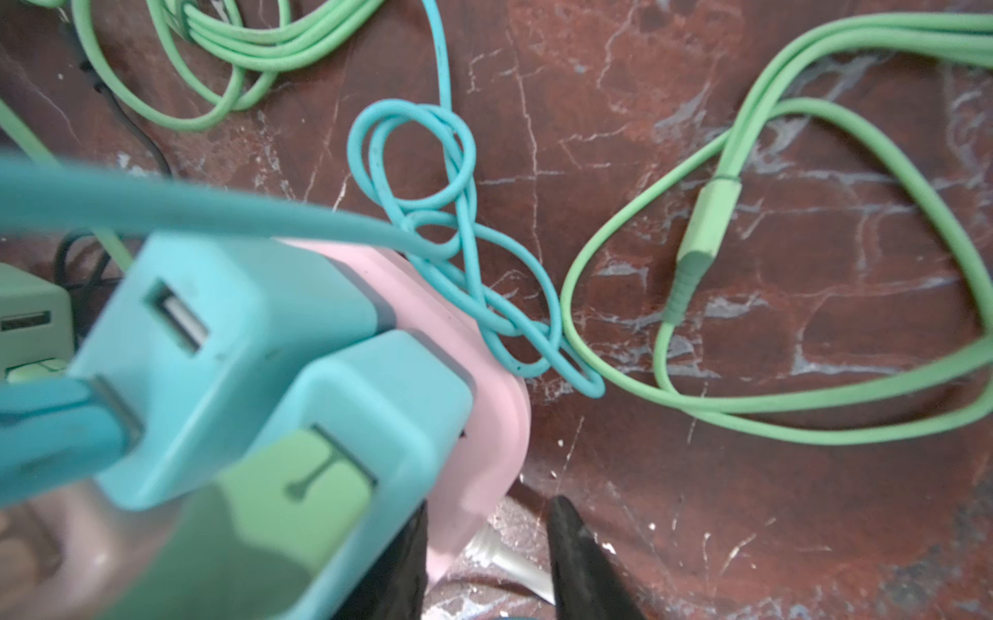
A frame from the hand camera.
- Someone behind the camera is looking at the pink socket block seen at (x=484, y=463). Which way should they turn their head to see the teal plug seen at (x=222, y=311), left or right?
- Left.
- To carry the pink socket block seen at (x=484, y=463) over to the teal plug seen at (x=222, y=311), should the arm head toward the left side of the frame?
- Yes.
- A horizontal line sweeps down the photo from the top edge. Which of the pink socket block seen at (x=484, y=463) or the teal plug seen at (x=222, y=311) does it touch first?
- The teal plug.
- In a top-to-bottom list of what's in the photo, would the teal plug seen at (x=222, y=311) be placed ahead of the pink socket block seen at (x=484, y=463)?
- Yes.
